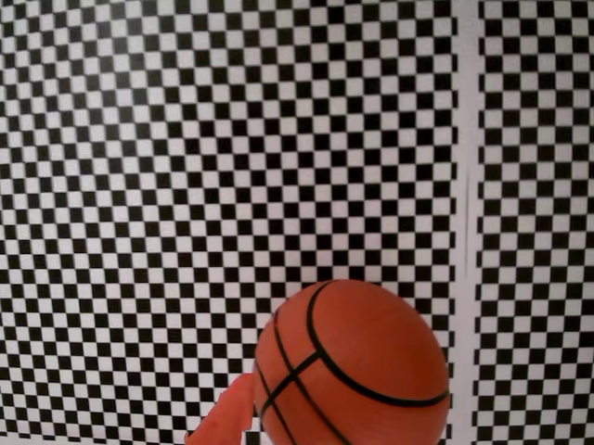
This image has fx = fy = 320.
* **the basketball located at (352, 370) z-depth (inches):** 3.1
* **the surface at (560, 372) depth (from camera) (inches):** 5.0
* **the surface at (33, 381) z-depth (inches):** 5.7
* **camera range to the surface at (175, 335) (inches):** 5.4
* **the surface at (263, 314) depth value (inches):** 5.3
